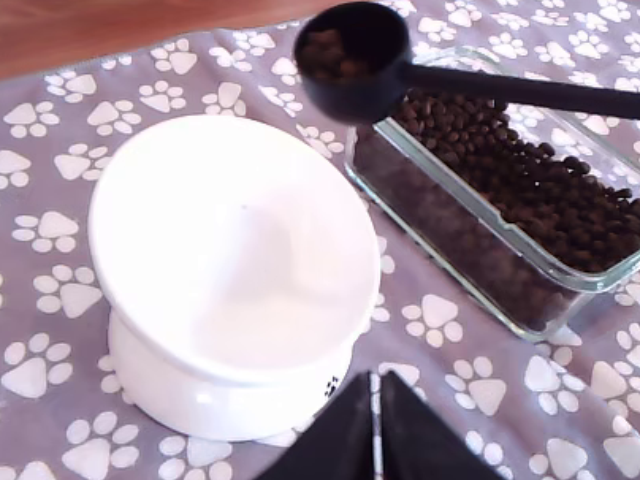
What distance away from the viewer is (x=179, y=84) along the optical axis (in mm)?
493

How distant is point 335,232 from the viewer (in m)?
0.349

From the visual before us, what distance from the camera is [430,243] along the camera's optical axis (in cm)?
40.9

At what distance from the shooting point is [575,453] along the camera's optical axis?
344mm

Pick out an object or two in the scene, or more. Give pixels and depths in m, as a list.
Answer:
- cat food (531,181): 0.436 m

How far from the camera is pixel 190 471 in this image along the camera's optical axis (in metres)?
0.314

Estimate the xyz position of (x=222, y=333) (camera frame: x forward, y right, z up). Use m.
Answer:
(0.310, -0.042, -0.040)

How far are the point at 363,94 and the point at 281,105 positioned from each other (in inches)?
9.82

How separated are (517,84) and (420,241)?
0.181 meters

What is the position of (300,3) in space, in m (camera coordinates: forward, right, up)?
(0.592, -0.016, 0.195)

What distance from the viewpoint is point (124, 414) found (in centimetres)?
32.8

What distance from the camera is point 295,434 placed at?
0.334 m

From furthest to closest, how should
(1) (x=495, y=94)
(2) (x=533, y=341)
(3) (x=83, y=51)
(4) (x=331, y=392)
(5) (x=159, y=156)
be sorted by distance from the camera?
(3) (x=83, y=51) → (2) (x=533, y=341) → (4) (x=331, y=392) → (5) (x=159, y=156) → (1) (x=495, y=94)

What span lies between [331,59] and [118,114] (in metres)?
0.237

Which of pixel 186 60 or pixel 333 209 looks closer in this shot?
pixel 333 209

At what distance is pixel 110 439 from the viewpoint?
32.0cm

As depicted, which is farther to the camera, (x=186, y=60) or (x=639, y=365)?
(x=186, y=60)

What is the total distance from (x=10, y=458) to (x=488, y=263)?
0.242m
